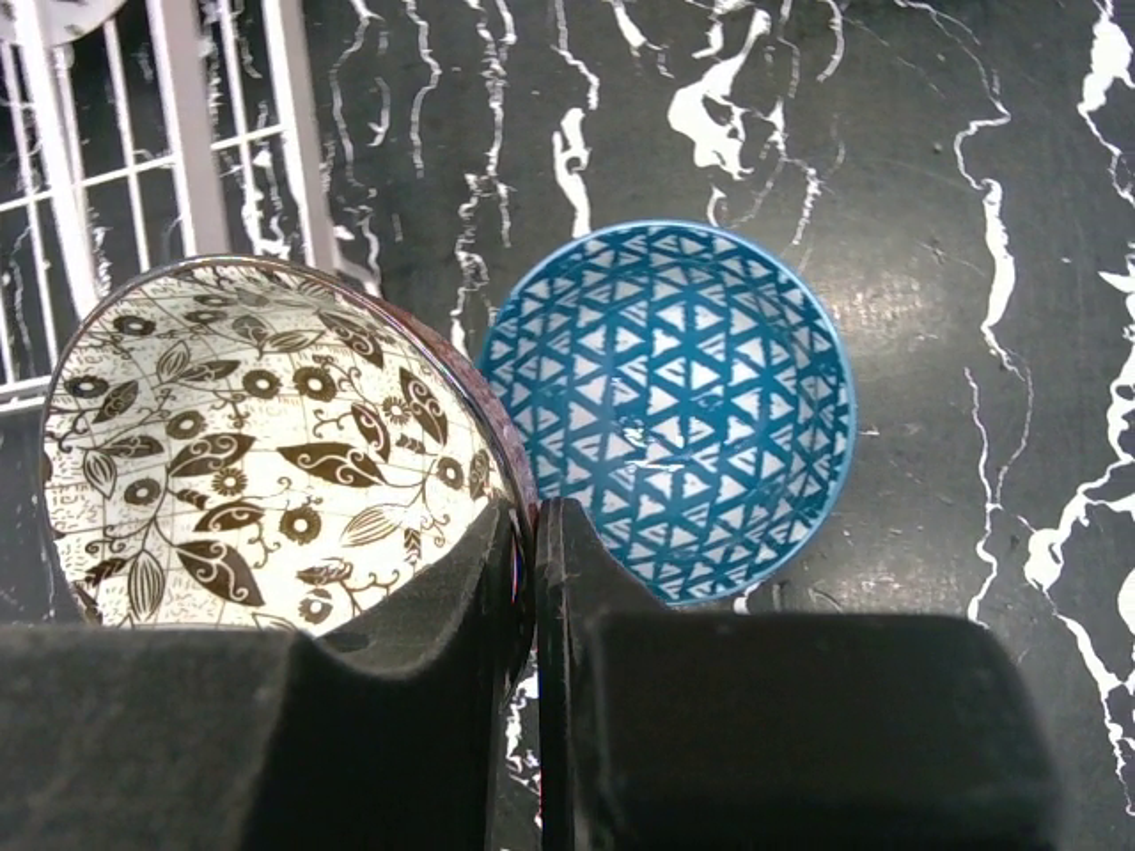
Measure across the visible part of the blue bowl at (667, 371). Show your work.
Real size: about 11.4 cm
Opposite edges: (533, 269), (822, 518)
Size in the image = sqrt((822 - 533)^2 + (518 - 269)^2) = 381 px
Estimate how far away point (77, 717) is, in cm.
3.0
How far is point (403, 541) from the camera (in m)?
0.181
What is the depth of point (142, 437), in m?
0.167
